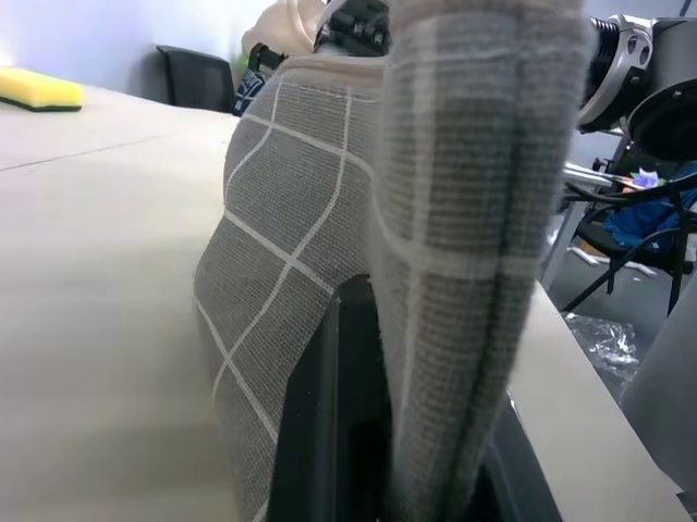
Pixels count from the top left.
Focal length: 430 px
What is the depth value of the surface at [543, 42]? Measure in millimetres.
~49 mm.
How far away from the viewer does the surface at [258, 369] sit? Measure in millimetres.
~107 mm.
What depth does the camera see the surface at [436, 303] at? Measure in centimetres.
~5.5 cm.
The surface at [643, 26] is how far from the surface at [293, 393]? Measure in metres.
~0.317 m.
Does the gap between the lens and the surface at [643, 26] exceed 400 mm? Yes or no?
No.
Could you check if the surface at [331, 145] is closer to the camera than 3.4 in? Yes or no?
No.
